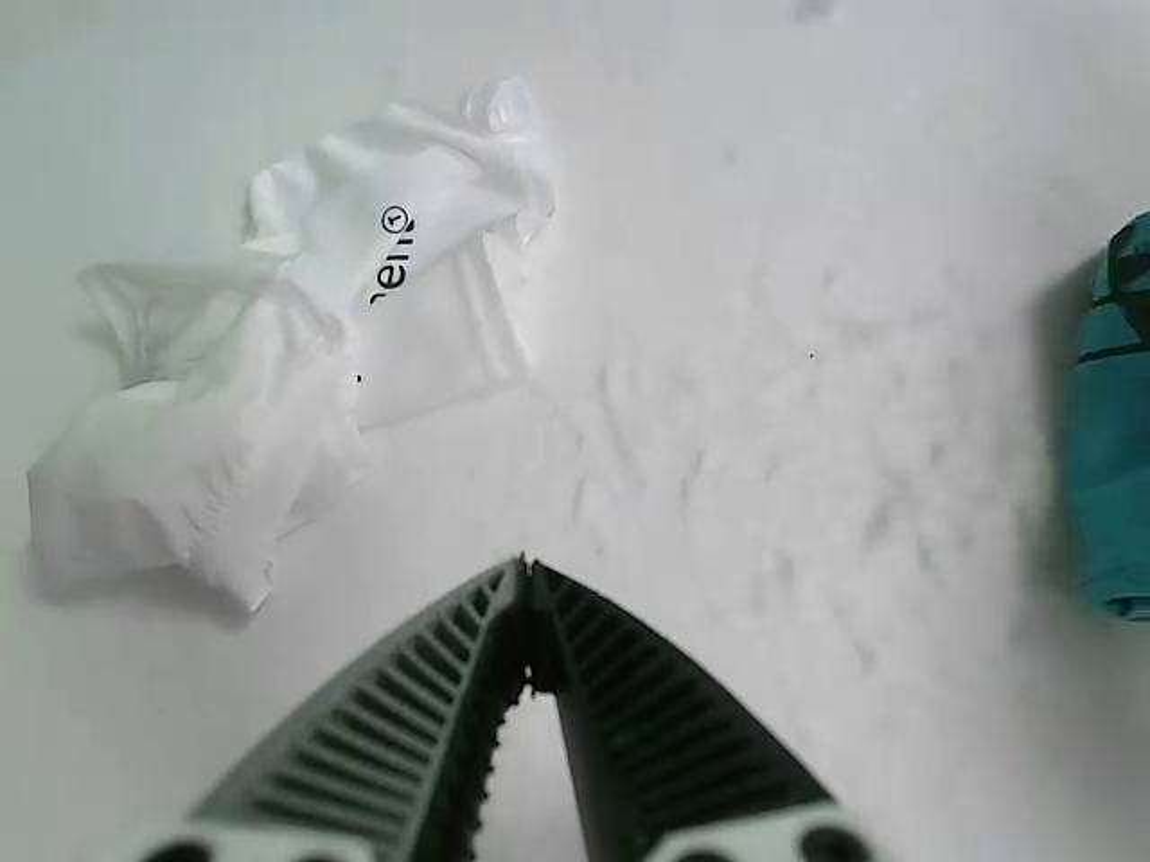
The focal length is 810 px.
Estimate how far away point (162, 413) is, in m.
0.29
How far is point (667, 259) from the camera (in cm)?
33.8
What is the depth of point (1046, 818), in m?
0.26
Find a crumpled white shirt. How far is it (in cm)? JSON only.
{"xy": [308, 343], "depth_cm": 31.9}
